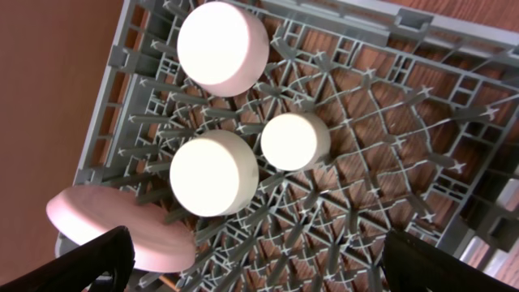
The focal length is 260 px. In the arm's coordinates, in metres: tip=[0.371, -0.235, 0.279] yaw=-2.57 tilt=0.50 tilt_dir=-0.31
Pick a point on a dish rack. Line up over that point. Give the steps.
Dish rack: at (402, 72)
Spot straight below the gripper: (324, 162)
Offset right in the image ~ 0.091 m
Offset up in the image ~ 0.114 m
Image right, in the arm's axes = (cos(yaw), sin(yaw)) = (cos(-2.57), sin(-2.57)) = (-0.841, -0.541)
Image up, in the arm's axes = (-sin(yaw), cos(yaw)) = (0.541, -0.841)
Move = offset right * image right + offset up * image up = 0.091 * (-0.841, -0.541) + 0.114 * (0.541, -0.841) = (-0.015, -0.145) m
Target = tip + move = (0.371, -0.235) + (-0.015, -0.145) = (0.356, -0.380) m
Length of the move = sqrt((-0.015)**2 + (-0.145)**2) = 0.146 m
Lined up already (within 0.02 m)? 0.146 >= 0.02, so no
